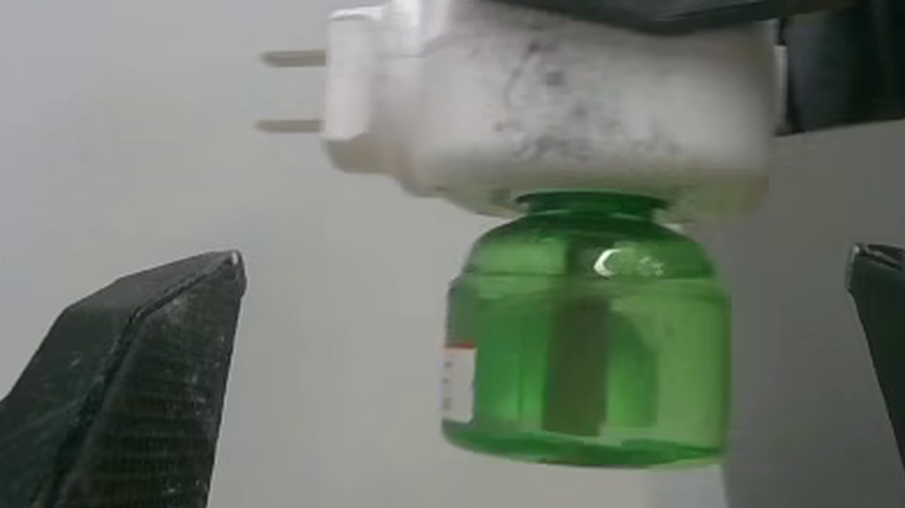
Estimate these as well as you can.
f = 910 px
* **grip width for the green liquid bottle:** 0.039 meters
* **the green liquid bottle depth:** 0.118 meters
